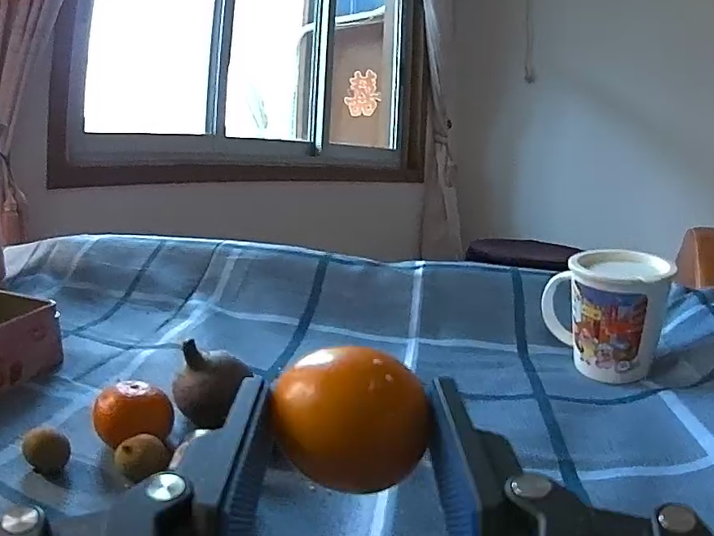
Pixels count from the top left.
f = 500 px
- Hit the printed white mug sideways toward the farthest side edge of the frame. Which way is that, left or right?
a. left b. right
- a.
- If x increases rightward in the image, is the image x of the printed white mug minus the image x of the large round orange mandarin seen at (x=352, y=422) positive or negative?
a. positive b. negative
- a.
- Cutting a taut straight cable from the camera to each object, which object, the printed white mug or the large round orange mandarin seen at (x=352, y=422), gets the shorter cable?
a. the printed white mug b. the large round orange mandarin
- b.
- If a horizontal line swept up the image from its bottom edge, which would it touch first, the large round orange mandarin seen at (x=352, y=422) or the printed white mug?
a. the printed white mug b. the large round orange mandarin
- b.
